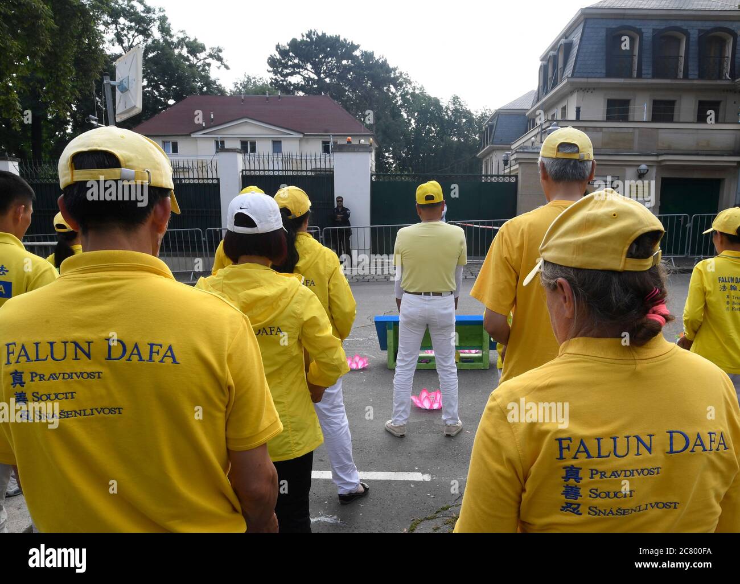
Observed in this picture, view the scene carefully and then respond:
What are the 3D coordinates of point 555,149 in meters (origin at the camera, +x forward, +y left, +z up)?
(2.93, -1.05, 0.80)

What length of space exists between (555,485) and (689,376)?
0.45 m

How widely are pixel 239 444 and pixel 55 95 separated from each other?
893 inches

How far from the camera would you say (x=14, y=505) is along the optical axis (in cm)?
394

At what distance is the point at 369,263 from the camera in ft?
49.3

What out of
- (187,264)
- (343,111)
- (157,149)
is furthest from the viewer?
(343,111)

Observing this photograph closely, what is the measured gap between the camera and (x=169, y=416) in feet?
4.70

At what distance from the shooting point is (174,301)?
1.46 m

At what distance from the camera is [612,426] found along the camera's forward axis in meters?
1.27

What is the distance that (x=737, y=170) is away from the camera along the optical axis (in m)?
20.6

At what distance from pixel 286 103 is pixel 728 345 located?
1774 inches

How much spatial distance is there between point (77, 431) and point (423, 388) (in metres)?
5.01

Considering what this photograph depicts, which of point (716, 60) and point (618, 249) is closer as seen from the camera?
point (618, 249)

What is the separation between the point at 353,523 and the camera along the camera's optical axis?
11.6ft

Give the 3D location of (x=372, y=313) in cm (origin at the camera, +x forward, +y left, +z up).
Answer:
(1009, -5, -43)

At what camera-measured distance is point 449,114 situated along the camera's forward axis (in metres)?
61.8

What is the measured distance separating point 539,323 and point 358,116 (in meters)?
61.4

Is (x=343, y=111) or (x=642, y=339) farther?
(x=343, y=111)

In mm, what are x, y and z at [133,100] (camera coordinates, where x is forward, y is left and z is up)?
(10812, 4924, 3988)

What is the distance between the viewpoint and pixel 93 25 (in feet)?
67.4

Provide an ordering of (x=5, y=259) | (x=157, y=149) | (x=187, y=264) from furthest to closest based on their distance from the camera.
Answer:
(x=187, y=264) > (x=5, y=259) > (x=157, y=149)

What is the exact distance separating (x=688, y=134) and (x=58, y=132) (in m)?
39.3
